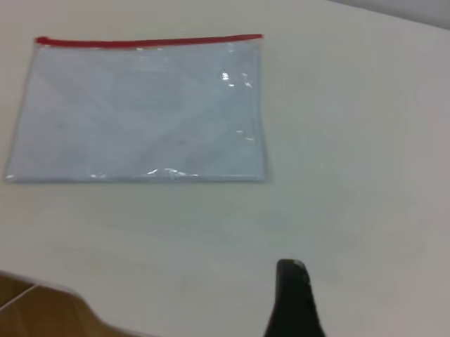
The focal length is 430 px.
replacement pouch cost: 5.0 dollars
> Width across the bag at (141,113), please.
0.313 m
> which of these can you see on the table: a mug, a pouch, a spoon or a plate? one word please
pouch
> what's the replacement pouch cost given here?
5.0 dollars
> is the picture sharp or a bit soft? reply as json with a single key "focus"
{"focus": "a bit soft"}
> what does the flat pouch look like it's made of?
clear plastic
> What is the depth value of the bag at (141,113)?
0.567 m
